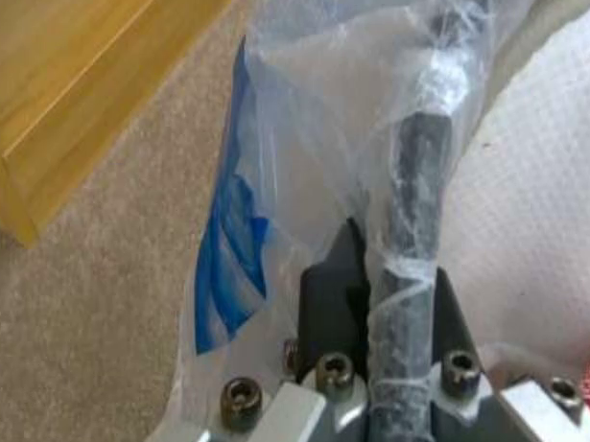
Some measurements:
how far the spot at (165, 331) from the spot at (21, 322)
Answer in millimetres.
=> 122mm
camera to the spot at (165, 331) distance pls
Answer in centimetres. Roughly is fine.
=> 42cm
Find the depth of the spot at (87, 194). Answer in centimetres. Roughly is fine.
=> 47cm
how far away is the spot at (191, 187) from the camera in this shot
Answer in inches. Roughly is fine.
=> 19in
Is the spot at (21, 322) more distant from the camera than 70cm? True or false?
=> False
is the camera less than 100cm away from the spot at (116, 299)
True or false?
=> True
